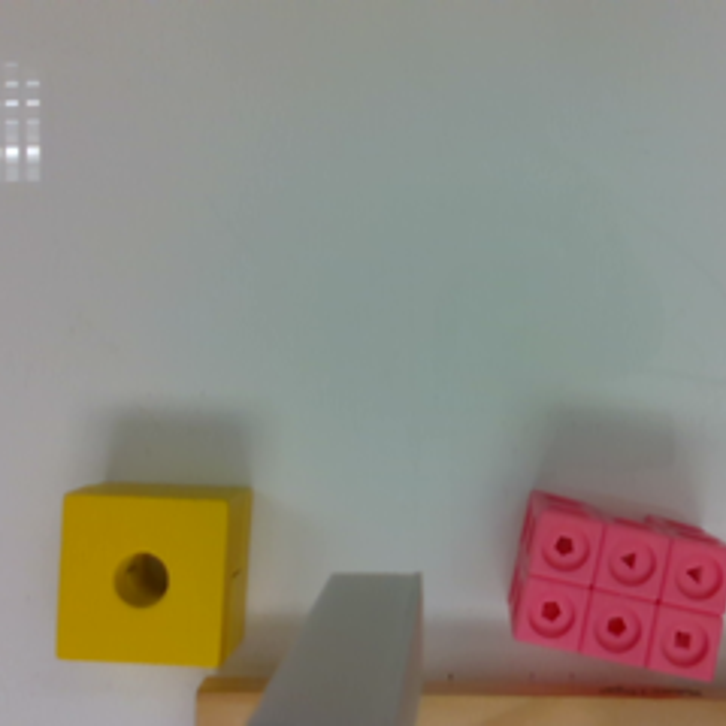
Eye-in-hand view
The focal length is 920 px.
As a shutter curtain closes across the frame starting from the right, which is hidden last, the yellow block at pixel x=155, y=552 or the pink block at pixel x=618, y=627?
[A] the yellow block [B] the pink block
[A]
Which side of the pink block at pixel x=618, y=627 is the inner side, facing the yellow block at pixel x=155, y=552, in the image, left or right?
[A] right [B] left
[B]
